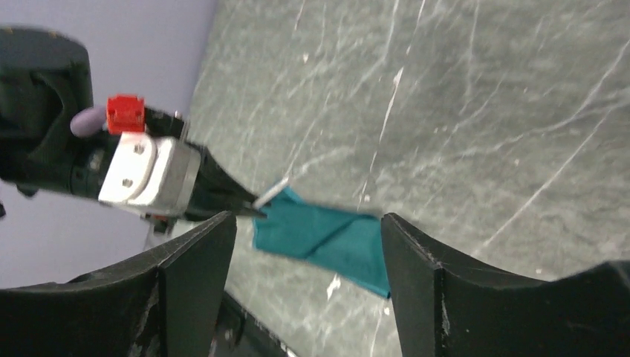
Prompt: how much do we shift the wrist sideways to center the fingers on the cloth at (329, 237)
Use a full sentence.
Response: Compared with the fingertips, the cloth at (329, 237) sits off to the side by 1.7 cm to the right.

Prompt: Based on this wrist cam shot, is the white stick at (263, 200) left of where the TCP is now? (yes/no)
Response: yes

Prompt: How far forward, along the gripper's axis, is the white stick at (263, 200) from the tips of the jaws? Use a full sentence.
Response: Looking down the gripper's axis, the fingertips are behind the white stick at (263, 200) by 11.5 cm.

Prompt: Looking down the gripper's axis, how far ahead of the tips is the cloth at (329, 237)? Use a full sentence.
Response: Projected onto the approach axis, the distance from the fingertips to the cloth at (329, 237) comes to 13.3 cm.

